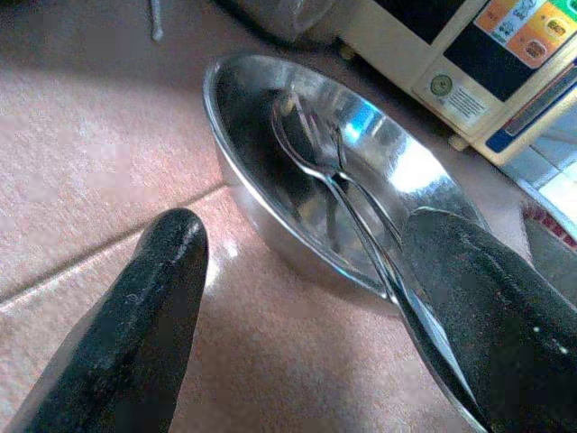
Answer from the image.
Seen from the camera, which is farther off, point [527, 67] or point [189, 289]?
Point [527, 67].
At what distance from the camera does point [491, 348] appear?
Approx. 2.7 inches.
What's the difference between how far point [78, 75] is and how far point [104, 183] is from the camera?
Approx. 1.0 inches.
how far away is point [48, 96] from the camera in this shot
Approx. 5.2 inches.
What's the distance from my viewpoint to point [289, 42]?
Approx. 11.5 inches.
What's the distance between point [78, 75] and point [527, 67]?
Approx. 13.3 inches.
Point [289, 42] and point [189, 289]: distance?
Approx. 10.4 inches.
